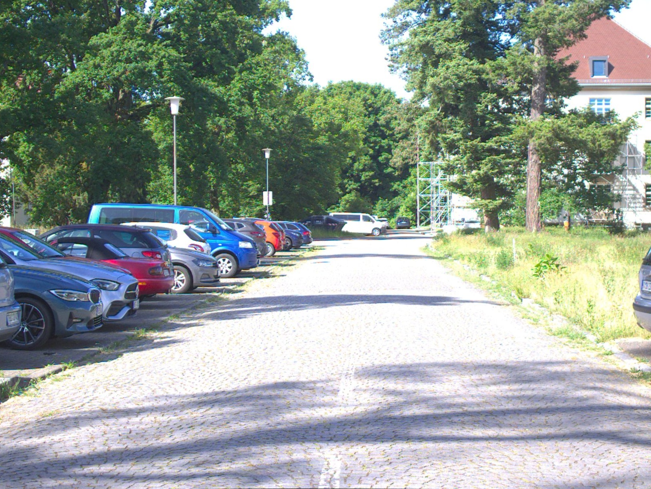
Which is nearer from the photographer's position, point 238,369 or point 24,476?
point 24,476

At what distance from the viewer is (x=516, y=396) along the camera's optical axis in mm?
12217

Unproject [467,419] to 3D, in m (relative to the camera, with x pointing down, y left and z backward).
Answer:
(1.34, -1.10, -10.83)

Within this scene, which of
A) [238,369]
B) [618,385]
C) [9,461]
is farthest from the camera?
[238,369]

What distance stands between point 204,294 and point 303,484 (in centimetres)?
2185

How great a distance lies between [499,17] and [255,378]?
65413mm

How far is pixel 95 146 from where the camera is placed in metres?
76.6

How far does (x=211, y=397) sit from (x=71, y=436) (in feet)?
7.18

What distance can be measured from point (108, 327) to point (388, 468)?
31.7 feet

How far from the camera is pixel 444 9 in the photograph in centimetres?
7921

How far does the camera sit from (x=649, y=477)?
28.1 feet

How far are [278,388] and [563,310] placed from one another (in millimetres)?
10928

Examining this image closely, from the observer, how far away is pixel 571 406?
11.7m

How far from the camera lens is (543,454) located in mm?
9299

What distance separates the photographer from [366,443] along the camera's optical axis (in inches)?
377

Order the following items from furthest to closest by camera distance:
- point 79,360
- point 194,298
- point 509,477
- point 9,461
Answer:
point 194,298 → point 79,360 → point 9,461 → point 509,477

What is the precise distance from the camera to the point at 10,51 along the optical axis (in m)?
75.5

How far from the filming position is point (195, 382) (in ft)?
43.9

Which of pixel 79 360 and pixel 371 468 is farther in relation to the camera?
pixel 79 360

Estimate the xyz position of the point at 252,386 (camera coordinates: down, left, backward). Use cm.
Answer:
(131, 68, -1300)

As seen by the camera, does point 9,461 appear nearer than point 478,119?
Yes

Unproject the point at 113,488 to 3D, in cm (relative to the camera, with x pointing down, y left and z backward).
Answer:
(142, 125, -819)

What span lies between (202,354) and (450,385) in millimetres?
4050
